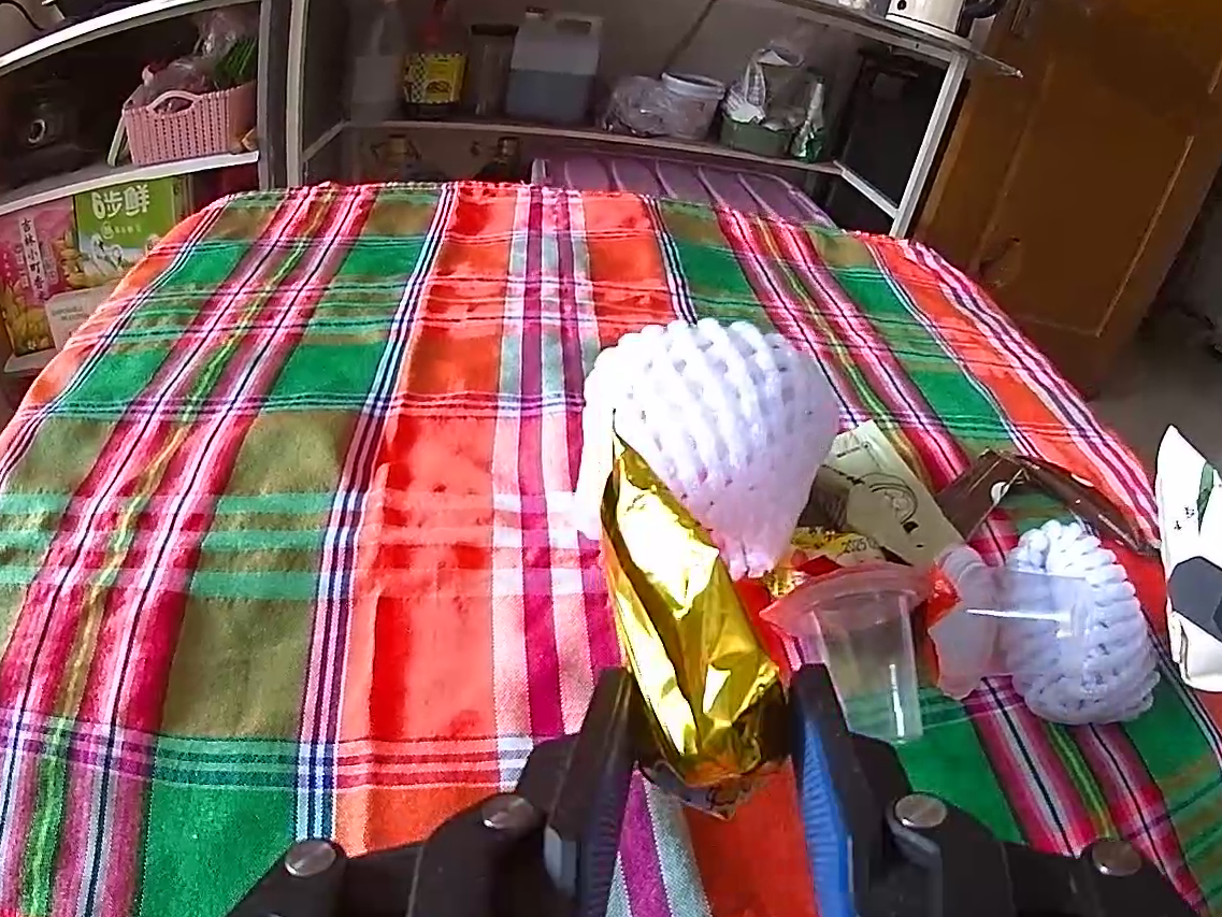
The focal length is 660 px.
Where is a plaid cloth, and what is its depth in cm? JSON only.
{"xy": [262, 577], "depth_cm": 15.6}
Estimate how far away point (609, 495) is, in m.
0.128
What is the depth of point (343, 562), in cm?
16.7
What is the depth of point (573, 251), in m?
0.334
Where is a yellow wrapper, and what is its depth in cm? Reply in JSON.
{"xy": [704, 669], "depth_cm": 10.5}
